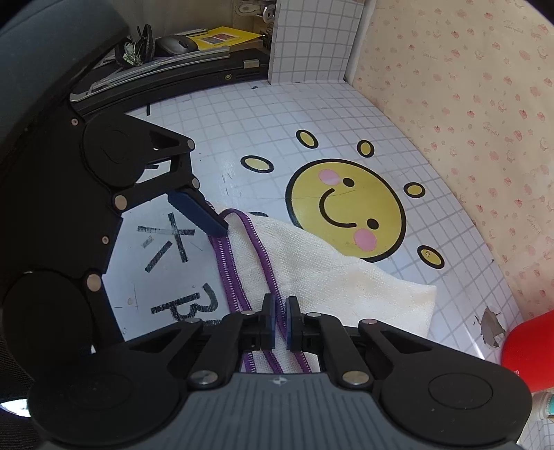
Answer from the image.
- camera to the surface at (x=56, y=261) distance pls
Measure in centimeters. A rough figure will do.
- The camera is 7 cm from the surface at (x=56, y=261).
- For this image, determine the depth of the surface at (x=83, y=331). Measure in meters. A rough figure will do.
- Roughly 0.07 m from the viewpoint.
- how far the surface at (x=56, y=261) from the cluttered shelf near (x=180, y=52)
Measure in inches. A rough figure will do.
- Roughly 14 in.
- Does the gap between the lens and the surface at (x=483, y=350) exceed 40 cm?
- No
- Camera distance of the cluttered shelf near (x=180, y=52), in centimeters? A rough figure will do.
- Maybe 28 cm.
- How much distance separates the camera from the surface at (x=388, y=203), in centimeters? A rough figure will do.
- 24 cm.
